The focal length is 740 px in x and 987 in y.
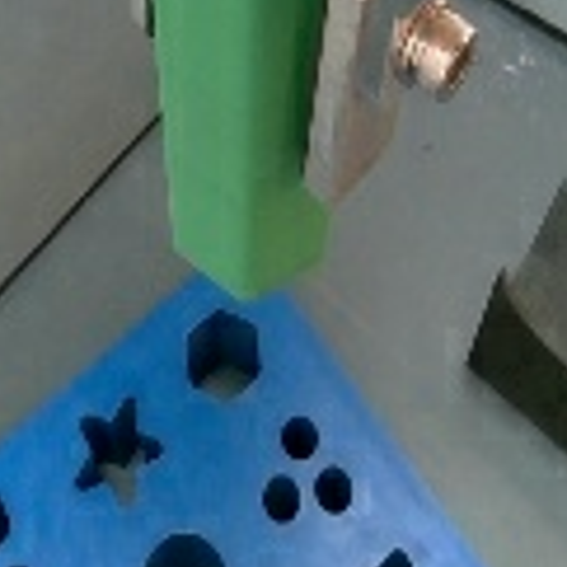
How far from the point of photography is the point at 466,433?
1.458 feet

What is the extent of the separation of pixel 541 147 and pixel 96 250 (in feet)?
1.034

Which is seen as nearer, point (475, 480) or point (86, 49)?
point (475, 480)

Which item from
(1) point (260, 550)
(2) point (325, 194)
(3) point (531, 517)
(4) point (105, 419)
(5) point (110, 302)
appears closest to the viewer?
(2) point (325, 194)

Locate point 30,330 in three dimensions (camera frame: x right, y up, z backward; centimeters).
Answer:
(-16.4, -2.3, -46.3)

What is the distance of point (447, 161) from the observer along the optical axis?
526 millimetres

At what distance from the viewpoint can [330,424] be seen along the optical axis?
0.390 meters

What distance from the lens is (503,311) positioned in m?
0.411

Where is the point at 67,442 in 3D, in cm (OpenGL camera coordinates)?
(-11.4, -6.3, -38.1)

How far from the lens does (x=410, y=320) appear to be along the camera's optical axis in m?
0.473

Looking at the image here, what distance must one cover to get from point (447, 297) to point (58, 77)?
27.9cm

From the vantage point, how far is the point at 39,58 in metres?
0.472

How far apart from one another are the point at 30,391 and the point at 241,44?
0.362 metres

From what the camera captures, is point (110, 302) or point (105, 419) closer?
point (105, 419)

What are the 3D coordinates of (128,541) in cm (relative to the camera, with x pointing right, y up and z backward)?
(-7.7, -9.5, -36.2)

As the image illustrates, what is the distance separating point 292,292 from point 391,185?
96mm

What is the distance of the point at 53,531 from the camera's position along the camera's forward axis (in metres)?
0.362

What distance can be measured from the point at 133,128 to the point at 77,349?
0.431 ft

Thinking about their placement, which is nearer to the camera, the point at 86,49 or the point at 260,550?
the point at 260,550

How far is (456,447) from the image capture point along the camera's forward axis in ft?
1.445

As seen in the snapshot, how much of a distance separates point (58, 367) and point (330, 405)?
6.89 inches

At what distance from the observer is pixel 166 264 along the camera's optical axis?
486 millimetres

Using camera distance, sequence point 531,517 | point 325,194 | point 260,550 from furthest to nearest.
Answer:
point 531,517 → point 260,550 → point 325,194
